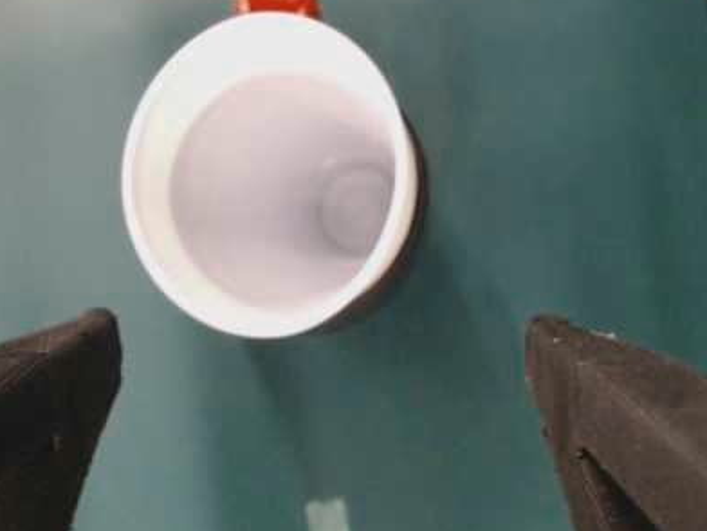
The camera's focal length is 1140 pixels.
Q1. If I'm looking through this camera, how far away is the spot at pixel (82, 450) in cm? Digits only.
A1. 11.7

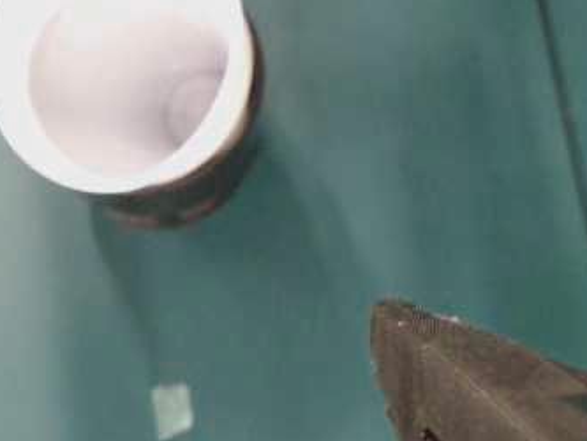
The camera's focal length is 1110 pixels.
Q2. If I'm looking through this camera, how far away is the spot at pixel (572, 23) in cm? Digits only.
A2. 41.1

